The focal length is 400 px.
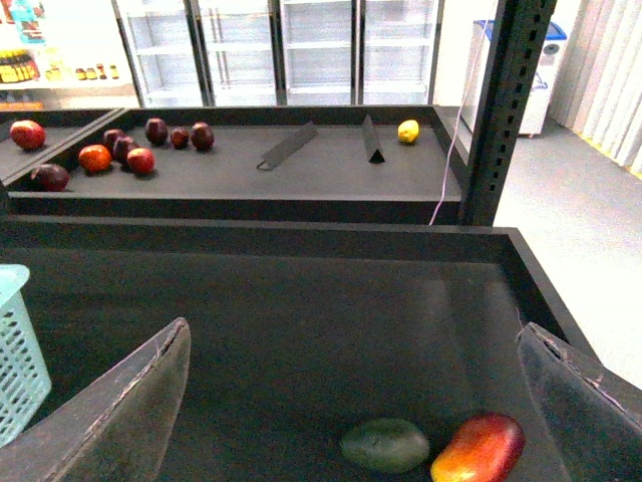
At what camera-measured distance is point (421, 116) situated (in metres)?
1.496

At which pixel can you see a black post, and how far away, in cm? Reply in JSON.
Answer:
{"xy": [502, 100], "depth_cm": 65.4}

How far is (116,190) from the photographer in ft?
3.654

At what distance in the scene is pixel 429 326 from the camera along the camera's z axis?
2.166 ft

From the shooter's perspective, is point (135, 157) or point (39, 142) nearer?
point (135, 157)

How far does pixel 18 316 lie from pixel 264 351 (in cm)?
32.0

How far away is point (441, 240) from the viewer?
78.4cm

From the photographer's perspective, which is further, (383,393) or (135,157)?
(135,157)

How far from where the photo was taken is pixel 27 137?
1416 millimetres

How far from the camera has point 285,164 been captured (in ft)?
4.031

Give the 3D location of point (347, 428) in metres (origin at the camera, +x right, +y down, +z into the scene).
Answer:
(0.033, 0.231, 0.504)

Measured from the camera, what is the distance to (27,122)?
143.4 centimetres

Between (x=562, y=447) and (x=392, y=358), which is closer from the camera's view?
(x=562, y=447)

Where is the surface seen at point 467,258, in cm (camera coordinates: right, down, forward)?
(29.4, 2.6, 79.9)

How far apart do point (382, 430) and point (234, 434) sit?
0.619ft

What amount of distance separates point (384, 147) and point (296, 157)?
0.298 metres

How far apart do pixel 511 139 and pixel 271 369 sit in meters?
0.553

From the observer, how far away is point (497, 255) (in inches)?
31.05
